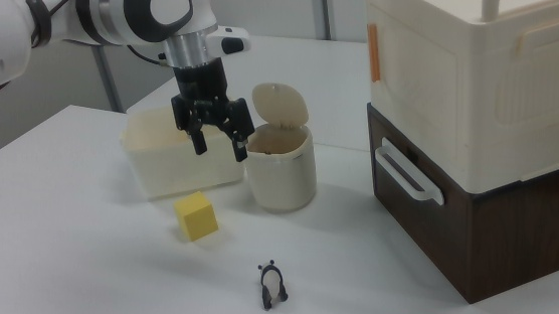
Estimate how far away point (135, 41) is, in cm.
80.5
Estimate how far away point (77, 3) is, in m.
0.81
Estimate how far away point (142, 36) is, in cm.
79.1
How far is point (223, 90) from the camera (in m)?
0.94
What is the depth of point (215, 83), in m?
0.92
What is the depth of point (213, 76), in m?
0.92
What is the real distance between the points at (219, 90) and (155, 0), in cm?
18.7
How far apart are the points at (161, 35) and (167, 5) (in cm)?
4.0
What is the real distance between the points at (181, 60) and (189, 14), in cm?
7.8
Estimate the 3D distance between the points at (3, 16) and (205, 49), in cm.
32.0
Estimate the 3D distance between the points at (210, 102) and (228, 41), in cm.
10.1
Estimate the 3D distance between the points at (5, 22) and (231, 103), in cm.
37.1
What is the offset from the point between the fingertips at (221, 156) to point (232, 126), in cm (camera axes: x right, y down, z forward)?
2.4, -4.6, -4.4
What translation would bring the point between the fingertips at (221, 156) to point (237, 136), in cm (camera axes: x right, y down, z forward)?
3.3, -2.9, -5.8
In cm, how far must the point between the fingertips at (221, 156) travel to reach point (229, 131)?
7.4
